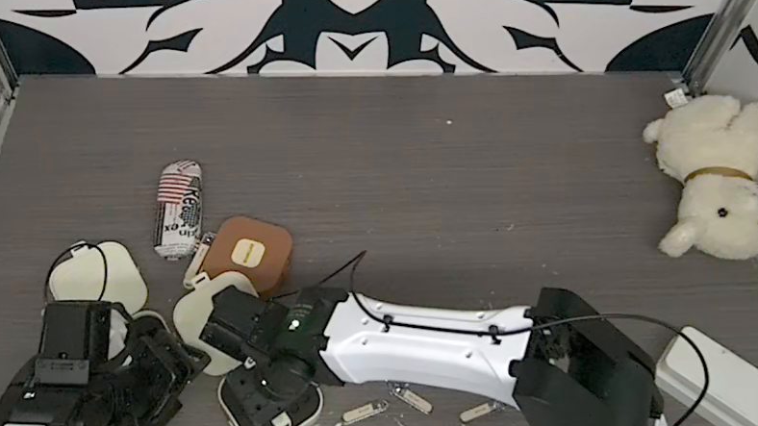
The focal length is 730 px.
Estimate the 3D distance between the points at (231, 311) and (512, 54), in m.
0.75
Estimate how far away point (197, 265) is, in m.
1.00
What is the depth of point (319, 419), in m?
0.87
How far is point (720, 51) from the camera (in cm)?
120.0
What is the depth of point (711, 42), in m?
1.19
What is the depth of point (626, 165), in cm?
110.8
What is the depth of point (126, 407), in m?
0.73
